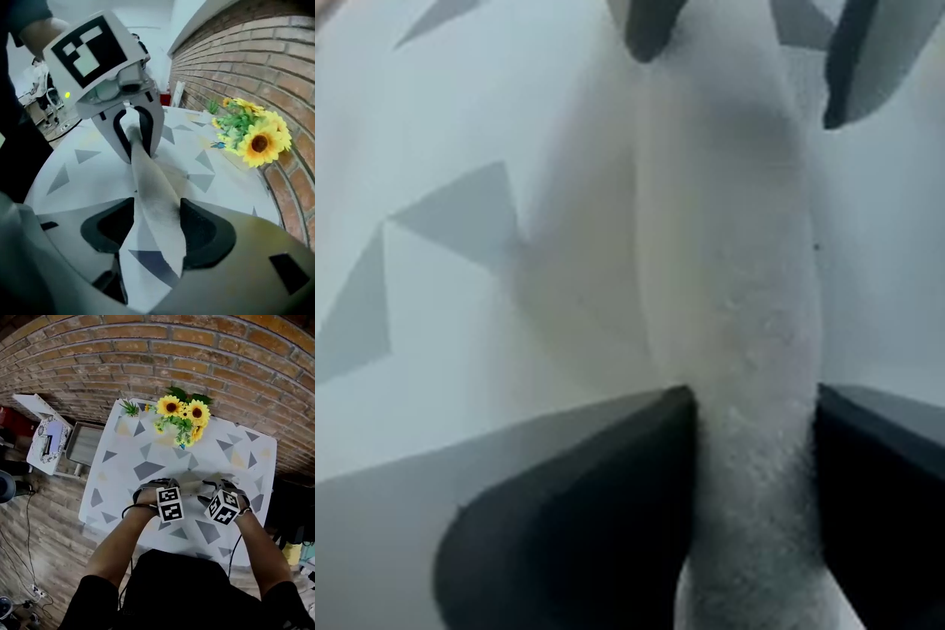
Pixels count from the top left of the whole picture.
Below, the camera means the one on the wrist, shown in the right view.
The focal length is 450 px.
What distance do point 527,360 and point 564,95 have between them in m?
0.110

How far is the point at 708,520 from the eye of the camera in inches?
4.31

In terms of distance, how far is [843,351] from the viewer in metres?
0.124

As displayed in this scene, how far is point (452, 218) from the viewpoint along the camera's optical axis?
180mm

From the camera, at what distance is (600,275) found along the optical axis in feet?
0.505

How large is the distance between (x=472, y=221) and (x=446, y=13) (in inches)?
6.09

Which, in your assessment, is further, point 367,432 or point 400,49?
point 400,49

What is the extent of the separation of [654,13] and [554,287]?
0.093 m

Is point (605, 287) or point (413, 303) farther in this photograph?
point (413, 303)

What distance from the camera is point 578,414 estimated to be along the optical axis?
0.145 metres

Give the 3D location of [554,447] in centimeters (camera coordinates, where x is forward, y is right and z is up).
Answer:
(14.5, -2.3, -4.0)

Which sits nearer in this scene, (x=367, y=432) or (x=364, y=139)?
(x=367, y=432)

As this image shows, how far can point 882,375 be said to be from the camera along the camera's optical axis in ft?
0.390

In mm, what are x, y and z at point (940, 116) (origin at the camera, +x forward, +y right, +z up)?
(127, 112, 68)

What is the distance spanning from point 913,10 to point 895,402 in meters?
0.103

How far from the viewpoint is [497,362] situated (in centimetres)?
15.8

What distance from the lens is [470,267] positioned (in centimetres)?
17.1
